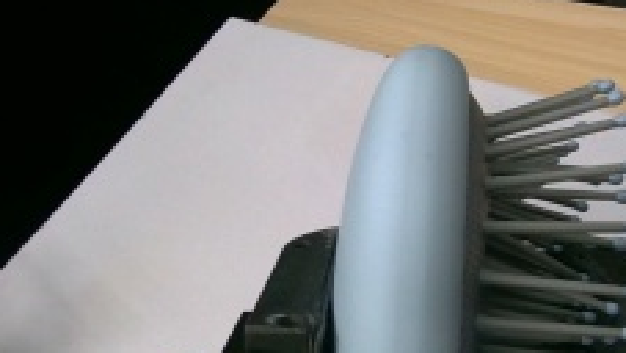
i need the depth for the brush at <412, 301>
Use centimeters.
6.8cm
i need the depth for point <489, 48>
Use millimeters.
419mm
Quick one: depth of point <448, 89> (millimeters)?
81mm
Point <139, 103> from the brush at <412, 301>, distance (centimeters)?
116.0cm
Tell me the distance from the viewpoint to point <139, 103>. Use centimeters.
117.1cm
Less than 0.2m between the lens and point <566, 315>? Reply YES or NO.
YES
